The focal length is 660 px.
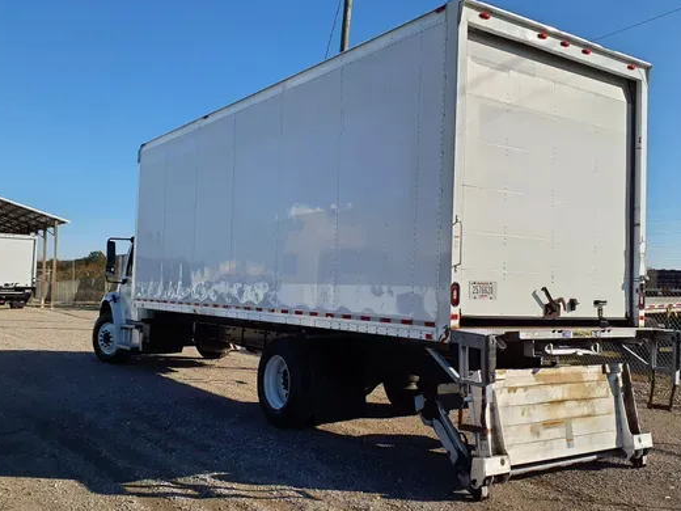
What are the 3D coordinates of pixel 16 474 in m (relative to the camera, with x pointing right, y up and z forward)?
(-2.72, -1.84, 5.70)

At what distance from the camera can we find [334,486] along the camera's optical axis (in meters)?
5.48

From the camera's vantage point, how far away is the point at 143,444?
6724 millimetres

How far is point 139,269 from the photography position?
11925 millimetres

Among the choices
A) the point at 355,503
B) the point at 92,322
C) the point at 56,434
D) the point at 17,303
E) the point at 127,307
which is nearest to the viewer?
the point at 355,503

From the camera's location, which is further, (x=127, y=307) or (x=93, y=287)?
(x=93, y=287)

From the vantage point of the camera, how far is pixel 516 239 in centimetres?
576

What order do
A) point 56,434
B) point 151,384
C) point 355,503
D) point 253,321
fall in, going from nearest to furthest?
point 355,503 → point 56,434 → point 253,321 → point 151,384

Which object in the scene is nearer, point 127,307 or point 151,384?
point 151,384

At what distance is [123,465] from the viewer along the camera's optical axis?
5.96 m

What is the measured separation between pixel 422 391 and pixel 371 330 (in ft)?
3.57

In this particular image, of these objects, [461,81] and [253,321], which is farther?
[253,321]

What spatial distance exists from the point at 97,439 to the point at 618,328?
529 centimetres

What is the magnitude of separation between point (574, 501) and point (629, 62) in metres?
4.27

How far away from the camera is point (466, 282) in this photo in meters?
5.42

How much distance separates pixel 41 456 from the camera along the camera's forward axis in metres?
6.24

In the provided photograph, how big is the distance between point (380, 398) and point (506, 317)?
4072mm

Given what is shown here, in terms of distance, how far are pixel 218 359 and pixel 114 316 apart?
2373mm

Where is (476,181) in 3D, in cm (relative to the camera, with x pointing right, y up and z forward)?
(113, 62, 550)

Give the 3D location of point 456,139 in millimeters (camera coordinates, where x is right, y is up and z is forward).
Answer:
(934, 933, 5306)

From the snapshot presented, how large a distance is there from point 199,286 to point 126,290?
3.50 meters

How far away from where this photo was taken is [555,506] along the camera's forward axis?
5063 millimetres

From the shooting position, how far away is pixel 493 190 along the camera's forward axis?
5.61m
